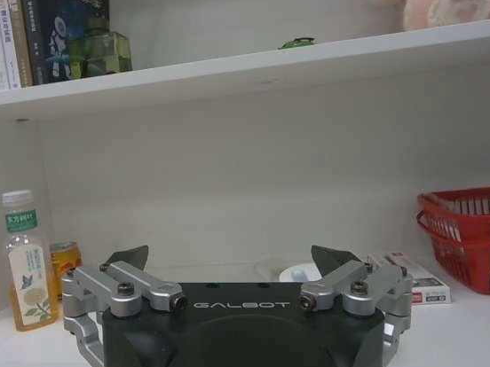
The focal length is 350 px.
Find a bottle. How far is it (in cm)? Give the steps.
Pixel: (32, 282)
Edges: (21, 191), (36, 327)
Span in pixels = √((36 - 21)² + (327 - 191)²) = 137 px
True span ≈ 20.3 cm
Depth = focal length × true span / span in pixels = 350 × 20.3 / 137 = 51.9 cm
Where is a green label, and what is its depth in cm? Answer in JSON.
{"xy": [22, 221], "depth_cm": 50.9}
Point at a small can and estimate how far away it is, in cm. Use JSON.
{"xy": [66, 255], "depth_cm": 59.2}
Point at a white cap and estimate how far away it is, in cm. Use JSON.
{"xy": [12, 199], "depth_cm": 50.7}
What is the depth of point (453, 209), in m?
0.600
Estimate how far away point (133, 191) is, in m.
0.705
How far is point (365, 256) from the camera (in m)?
0.645
